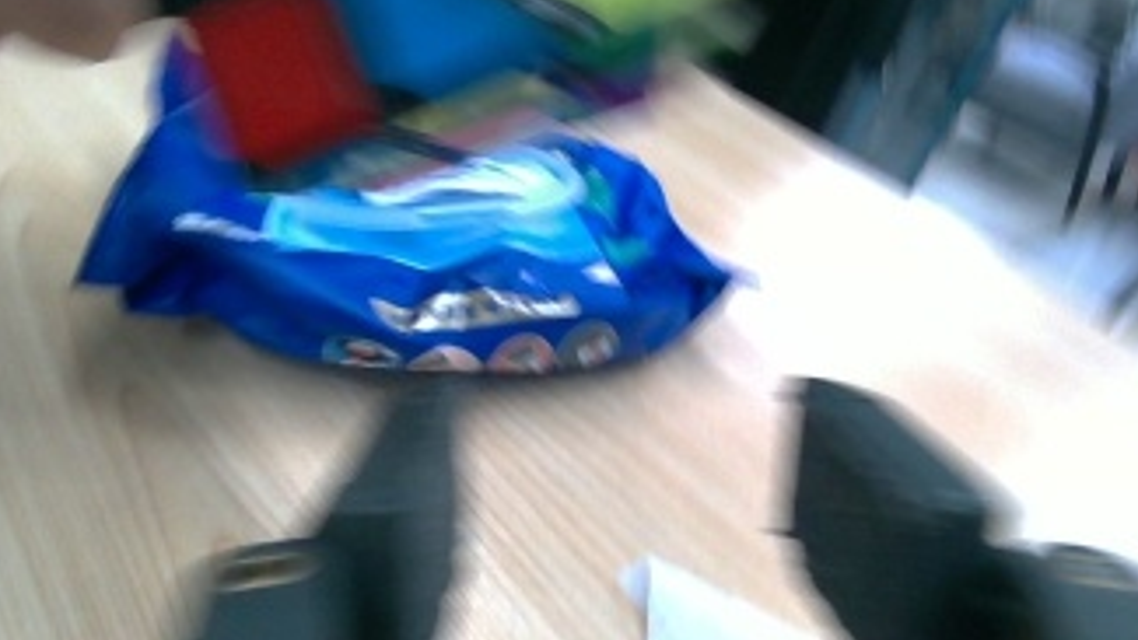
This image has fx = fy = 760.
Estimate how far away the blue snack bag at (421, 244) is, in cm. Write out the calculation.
True span ≈ 18.2 cm
Edge pixels: (124, 173), (703, 312)
Apparent span = sqrt((703 - 124)^2 + (312 - 173)^2) = 595 px
Depth = focal length * true span / apparent span = 760 * 18.2 / 595 = 23.2 cm
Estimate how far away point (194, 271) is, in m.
0.205
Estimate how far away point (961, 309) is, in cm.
38.8
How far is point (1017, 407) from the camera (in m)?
0.328
